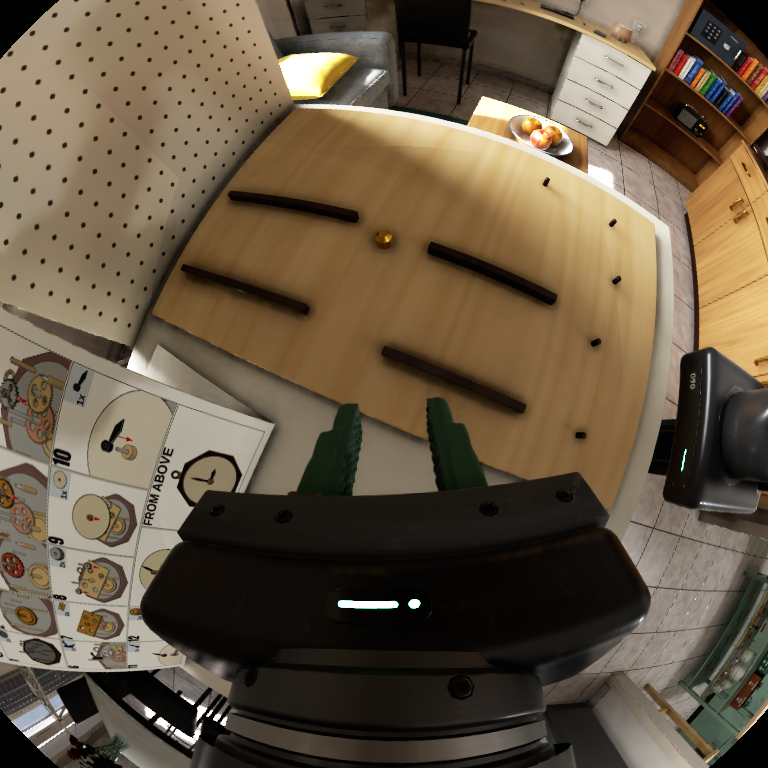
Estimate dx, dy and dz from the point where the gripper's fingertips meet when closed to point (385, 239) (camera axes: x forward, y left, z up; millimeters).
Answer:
(98, 4, 152)

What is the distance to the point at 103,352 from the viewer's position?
1.117m

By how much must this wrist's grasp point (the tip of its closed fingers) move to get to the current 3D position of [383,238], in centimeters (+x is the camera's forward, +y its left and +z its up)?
(9.7, 0.6, 15.3)

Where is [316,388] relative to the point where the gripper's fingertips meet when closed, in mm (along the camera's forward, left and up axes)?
(98, 64, 14)

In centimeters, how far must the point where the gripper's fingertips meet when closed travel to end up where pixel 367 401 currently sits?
9.5

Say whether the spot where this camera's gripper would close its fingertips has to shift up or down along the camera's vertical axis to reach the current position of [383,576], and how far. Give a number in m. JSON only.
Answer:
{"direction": "down", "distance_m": 0.019}

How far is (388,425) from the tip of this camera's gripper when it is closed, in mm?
101

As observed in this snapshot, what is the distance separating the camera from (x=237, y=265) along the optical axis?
0.935ft

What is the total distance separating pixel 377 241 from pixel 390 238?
1.3 cm

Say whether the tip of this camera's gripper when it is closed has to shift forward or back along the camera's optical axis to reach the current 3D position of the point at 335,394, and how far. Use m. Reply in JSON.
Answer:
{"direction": "forward", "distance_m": 0.096}

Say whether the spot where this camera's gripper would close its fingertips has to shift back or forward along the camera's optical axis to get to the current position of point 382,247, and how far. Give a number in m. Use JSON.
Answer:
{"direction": "forward", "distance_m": 0.108}

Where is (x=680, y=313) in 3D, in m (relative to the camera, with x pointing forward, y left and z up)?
(1.023, -1.568, 0.373)

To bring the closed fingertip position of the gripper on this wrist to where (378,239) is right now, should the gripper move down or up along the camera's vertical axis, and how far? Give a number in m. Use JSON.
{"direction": "up", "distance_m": 0.153}

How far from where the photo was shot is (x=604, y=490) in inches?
8.95

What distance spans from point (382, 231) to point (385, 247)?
16 millimetres

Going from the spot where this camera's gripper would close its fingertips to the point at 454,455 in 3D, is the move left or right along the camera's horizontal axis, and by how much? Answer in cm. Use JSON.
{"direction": "right", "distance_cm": 2.1}

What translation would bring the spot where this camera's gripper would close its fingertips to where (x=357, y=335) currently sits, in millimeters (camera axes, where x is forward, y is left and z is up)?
(101, 29, 60)

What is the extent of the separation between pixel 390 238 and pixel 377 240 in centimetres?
1.2

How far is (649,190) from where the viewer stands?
1123 mm

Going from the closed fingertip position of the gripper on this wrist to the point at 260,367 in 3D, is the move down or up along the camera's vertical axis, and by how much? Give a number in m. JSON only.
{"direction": "up", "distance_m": 0.034}
